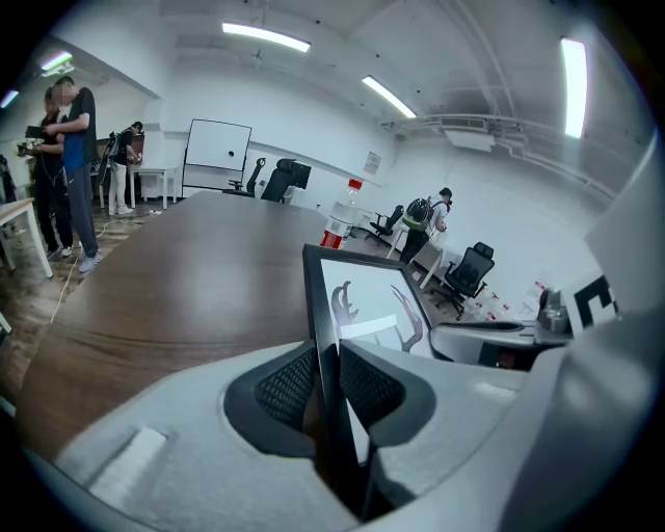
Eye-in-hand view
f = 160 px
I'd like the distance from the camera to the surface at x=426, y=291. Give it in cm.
236.3 centimetres.
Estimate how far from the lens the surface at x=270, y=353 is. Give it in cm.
8.1 centimetres.
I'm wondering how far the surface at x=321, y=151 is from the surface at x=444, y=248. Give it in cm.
322.9 centimetres.
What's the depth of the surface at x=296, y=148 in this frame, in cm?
291.5 centimetres.
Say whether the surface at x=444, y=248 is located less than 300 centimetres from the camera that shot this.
Yes.
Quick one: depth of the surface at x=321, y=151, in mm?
3155 millimetres.
